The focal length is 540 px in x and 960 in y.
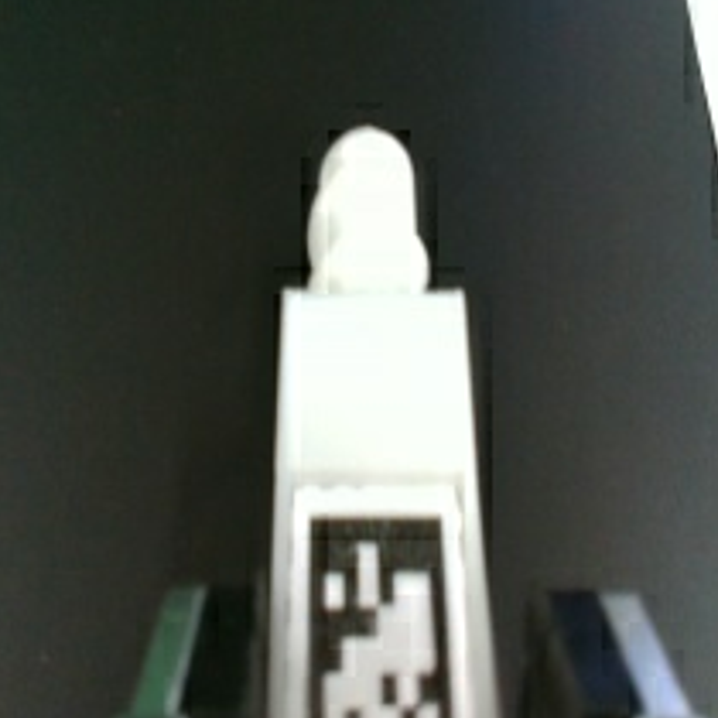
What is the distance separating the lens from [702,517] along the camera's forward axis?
0.377 ft

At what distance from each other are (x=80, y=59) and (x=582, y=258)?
13.4 centimetres

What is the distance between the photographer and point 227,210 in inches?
5.23

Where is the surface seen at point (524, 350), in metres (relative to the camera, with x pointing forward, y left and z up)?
(0.125, -0.038, 0.001)

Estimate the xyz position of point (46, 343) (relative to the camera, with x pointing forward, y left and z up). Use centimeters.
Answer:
(12.1, 6.9, 0.2)

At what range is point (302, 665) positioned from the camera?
7.4cm

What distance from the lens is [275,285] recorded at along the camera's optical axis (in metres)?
0.13

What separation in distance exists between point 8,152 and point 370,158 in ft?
0.31

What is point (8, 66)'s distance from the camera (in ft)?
0.47

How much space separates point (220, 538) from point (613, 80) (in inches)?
4.91

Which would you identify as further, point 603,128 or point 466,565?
point 603,128

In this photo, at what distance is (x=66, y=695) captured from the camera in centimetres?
10.0

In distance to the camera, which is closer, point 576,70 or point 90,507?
point 90,507

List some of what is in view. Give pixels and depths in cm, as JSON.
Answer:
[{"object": "white leg", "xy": [377, 377], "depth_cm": 8.7}]

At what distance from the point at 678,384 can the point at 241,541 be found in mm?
99

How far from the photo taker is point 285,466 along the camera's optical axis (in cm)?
8.3

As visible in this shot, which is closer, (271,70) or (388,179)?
(388,179)

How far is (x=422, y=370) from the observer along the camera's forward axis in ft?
0.29
